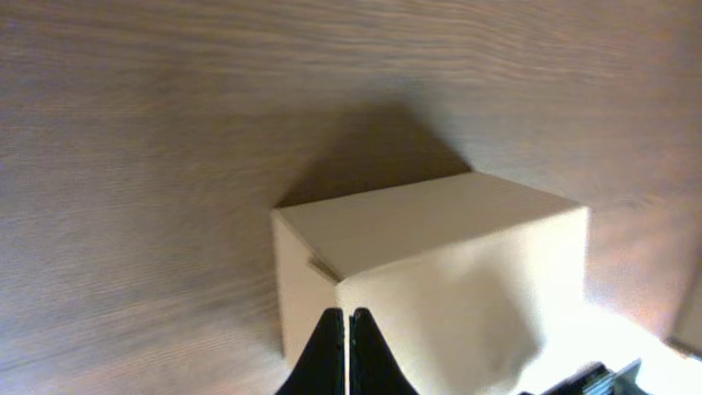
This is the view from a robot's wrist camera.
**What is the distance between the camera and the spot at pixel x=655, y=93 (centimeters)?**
44.1cm.

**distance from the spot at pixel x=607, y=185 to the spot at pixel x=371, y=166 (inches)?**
14.2in.

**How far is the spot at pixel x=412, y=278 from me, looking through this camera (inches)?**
6.9in.

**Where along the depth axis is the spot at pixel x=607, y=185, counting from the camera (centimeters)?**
45.2cm.

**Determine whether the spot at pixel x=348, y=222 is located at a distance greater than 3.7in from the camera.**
Yep.

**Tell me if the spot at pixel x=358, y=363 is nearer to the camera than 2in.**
Nope.

